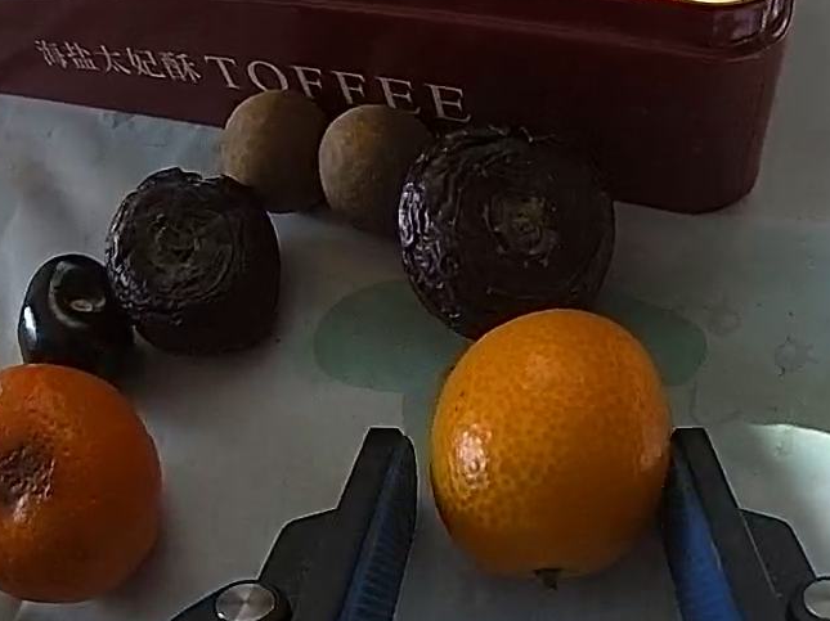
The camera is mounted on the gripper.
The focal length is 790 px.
Starting at the dark passion fruit at (506, 226) and applying the offset to the small brown longan at (369, 151) twice, on which side of the small brown longan at (369, 151) do you land, right or left? Answer: Left
Approaching the dark passion fruit at (506, 226) to sweep it apart from the small brown longan at (369, 151): come at it from the right or left, in camera terms? Answer: Left
Suppose you tipped the photo onto its side so its top edge faced right. Which of the dark passion fruit at (506, 226) or the whole orange at (548, 430) would sit nearer the left edge? Answer: The whole orange
Looking from the bottom of the picture upward, is the dark passion fruit at (506, 226) seen later than the whole orange at (548, 430)? Answer: Yes
